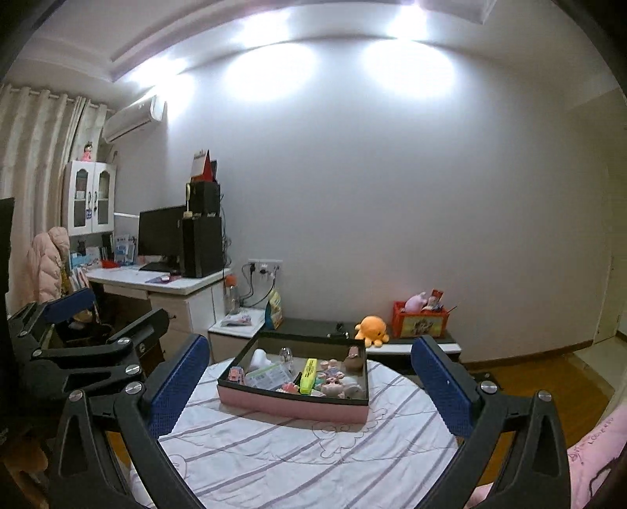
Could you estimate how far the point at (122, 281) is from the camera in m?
1.22 m
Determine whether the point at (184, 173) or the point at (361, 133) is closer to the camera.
the point at (361, 133)
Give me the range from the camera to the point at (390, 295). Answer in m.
1.49 m
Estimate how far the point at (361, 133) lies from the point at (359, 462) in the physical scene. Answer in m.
1.60 m
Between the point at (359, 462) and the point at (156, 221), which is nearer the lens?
the point at (359, 462)
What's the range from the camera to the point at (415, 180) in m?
1.34 m
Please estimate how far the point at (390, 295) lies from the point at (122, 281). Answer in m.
1.75 m
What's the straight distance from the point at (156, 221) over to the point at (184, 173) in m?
0.43 m
